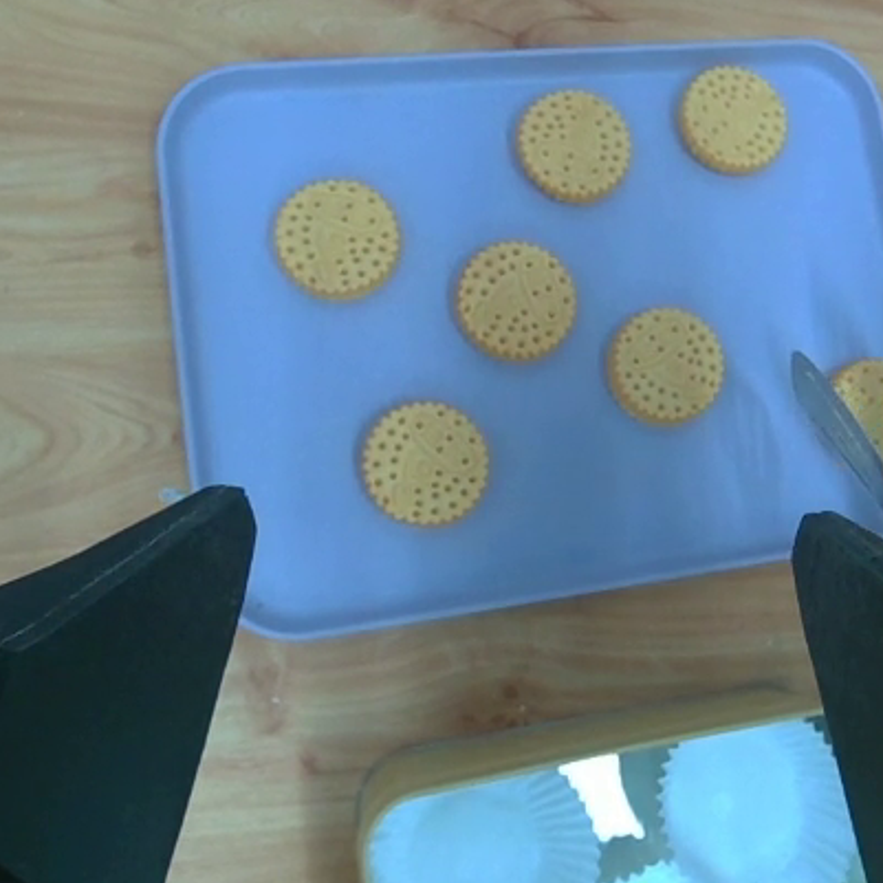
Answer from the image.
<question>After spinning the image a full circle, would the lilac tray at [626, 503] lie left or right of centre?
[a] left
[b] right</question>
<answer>[b] right</answer>
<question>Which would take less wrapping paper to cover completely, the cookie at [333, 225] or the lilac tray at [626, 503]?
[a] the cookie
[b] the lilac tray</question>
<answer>[a] the cookie</answer>
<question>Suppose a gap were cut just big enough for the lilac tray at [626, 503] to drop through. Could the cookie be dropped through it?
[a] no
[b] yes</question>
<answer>[b] yes</answer>
